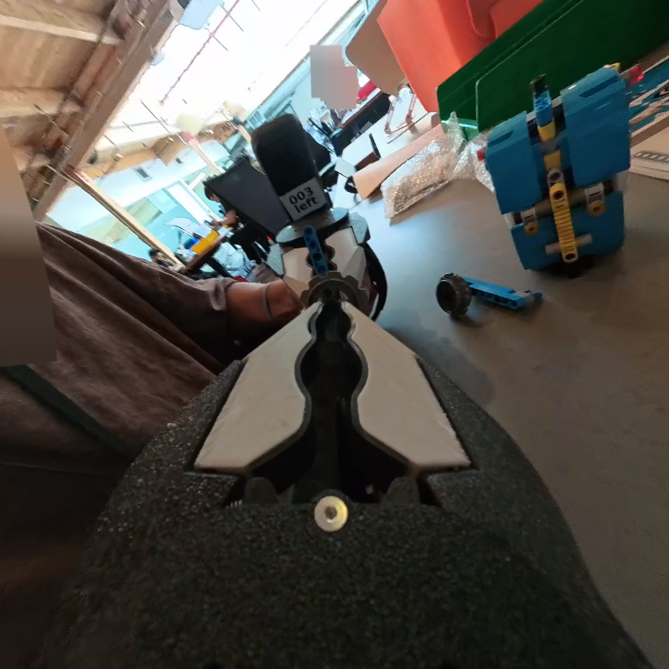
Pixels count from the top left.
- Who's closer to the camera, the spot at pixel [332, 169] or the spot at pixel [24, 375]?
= spot at pixel [24, 375]
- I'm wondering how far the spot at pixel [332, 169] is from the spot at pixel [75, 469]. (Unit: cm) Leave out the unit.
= 149.8
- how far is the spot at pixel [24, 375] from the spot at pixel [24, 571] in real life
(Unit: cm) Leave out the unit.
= 13.0
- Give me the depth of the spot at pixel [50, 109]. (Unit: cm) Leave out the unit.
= 364.9
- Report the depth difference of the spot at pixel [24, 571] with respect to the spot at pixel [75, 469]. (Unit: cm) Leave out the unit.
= -3.7
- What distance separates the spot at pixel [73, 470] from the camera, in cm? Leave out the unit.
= 21.1
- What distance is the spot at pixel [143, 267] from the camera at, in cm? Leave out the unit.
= 36.3
